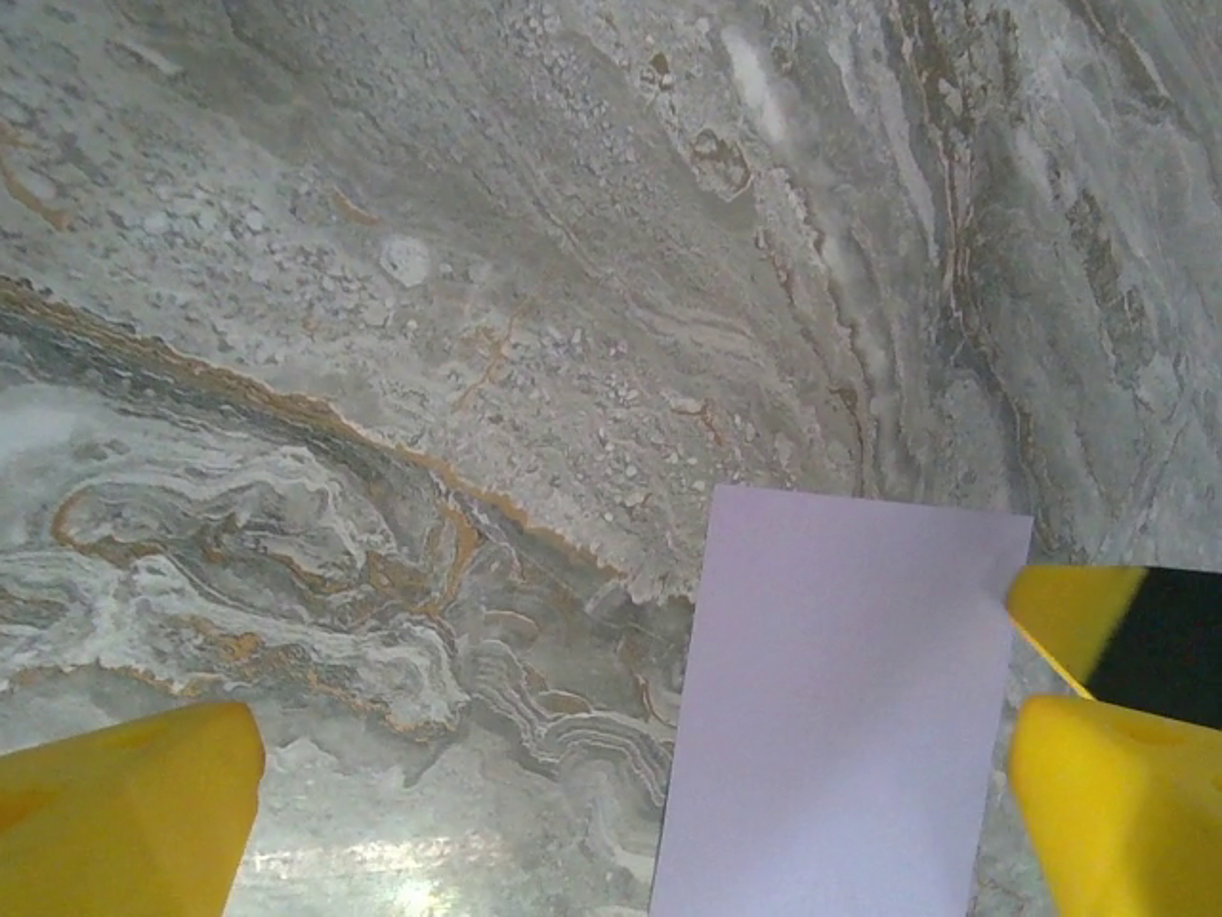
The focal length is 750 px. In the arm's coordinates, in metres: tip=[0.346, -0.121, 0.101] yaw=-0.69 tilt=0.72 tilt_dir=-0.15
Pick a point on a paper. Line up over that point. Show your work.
Paper: at (850, 654)
Where the gripper would land: (390, 589)
Error right in the picture ≈ 0.161 m
Error up in the picture ≈ -0.051 m
Picture right, in the arm's axes = (cos(yaw), sin(yaw)) = (cos(-0.69), sin(-0.69)) = (0.771, -0.637)
Picture up, in the arm's axes = (-sin(yaw), cos(yaw)) = (0.637, 0.771)
Move = error right * picture right + error up * picture up = 0.161 * (0.771, -0.637) + (-0.051) * (0.637, 0.771) = (0.092, -0.142) m
Target = tip + move = (0.346, -0.121) + (0.092, -0.142) = (0.438, -0.263) m
Length of the move = sqrt(0.092^2 + (-0.142)^2) = 0.169 m
Lined up before moving (within 0.02 m)? 0.169 >= 0.02, so no
